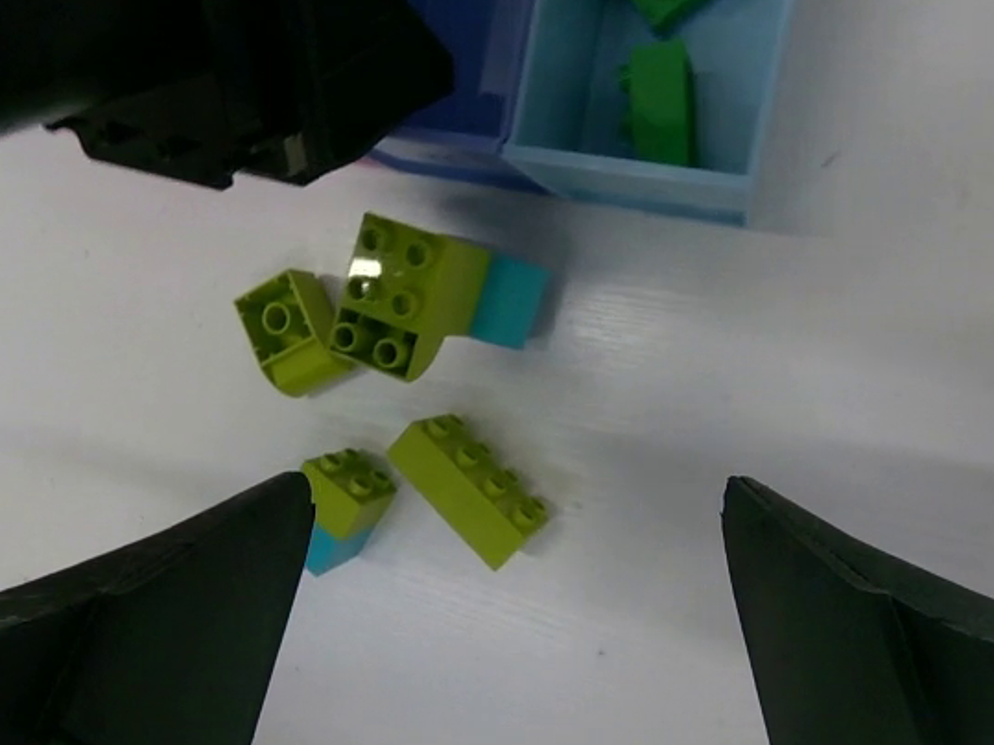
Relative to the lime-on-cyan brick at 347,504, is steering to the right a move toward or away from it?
Away from
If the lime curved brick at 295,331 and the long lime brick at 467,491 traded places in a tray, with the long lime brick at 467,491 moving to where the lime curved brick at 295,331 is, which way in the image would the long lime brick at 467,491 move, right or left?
Left
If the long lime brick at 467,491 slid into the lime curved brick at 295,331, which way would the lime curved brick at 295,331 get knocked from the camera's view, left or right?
Left
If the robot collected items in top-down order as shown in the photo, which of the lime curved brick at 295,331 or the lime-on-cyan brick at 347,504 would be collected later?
The lime-on-cyan brick
